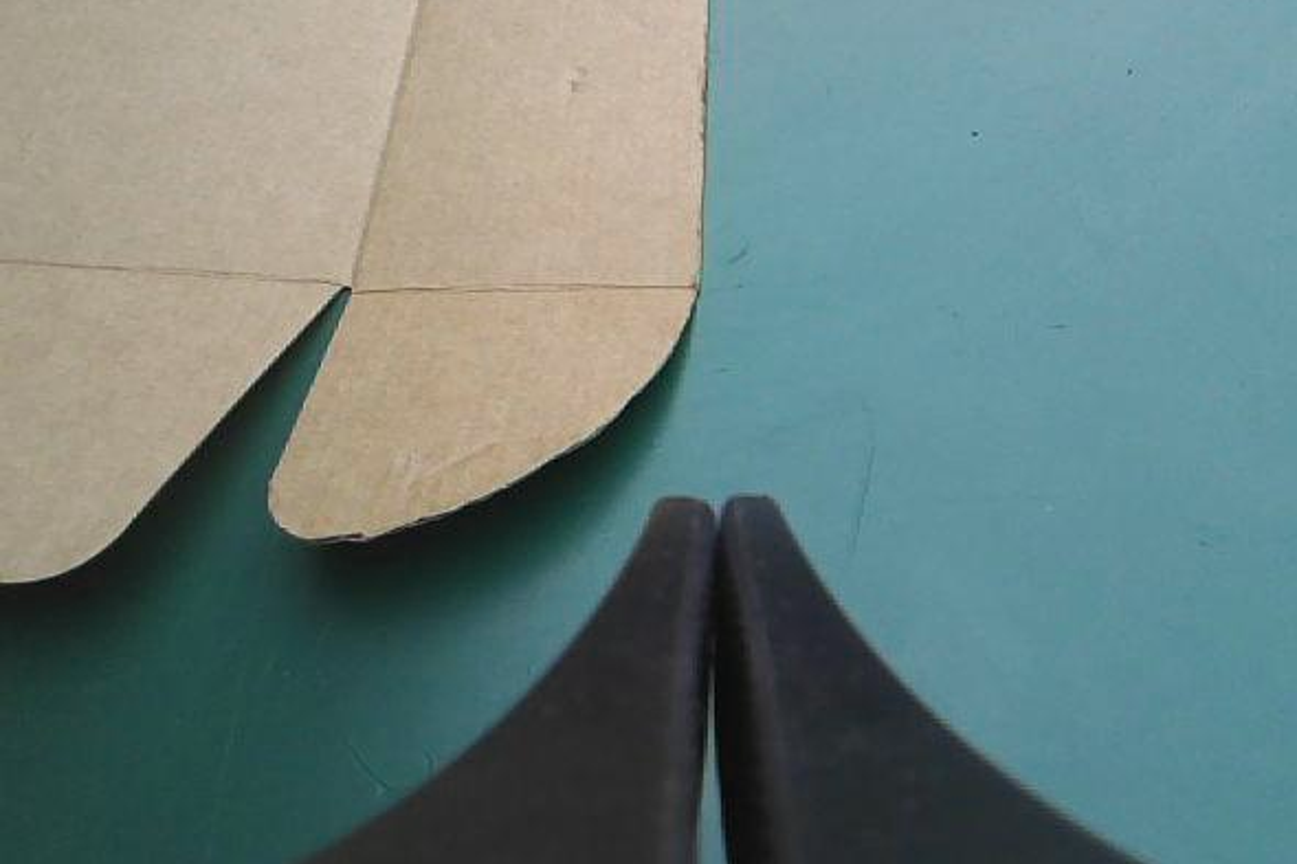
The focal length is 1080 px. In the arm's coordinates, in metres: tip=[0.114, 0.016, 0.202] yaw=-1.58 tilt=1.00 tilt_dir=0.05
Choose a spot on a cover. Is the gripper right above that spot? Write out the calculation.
Cover: pixel (550, 100)
Going straight down, the gripper lands at: (752, 809)
Offset right in the picture ≈ -0.061 m
Offset up in the picture ≈ 0.203 m
Picture right, in the arm's axes = (cos(yaw), sin(yaw)) = (cos(-1.58), sin(-1.58)) = (-0.009, -1.000)
Picture up, in the arm's axes = (-sin(yaw), cos(yaw)) = (1.000, -0.009)
Move = offset right × picture right + offset up × picture up = -0.061 × (-0.009, -1.000) + 0.203 × (1.000, -0.009) = (0.204, 0.059) m
New position = tip + move = (0.114, 0.016) + (0.204, 0.059) = (0.318, 0.075) m
Distance to move = √(0.204² + 0.059²) = 0.212 m
Lined up (within 0.02 m)? 0.212 ≥ 0.02, so no
